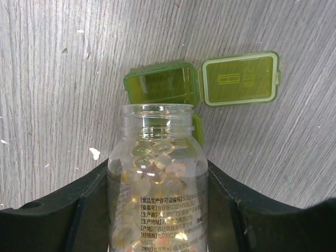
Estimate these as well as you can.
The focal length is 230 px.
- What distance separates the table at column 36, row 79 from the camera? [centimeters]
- Maybe 14.1 centimeters.
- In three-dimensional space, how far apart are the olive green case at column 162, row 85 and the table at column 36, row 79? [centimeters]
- My estimate is 7.9 centimeters.
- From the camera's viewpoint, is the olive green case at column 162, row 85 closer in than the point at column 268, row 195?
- Yes.
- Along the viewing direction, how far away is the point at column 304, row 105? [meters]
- 0.168 meters from the camera.
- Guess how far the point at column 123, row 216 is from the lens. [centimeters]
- Roughly 10.0 centimeters from the viewpoint.
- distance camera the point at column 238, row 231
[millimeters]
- Approximately 69 millimeters.
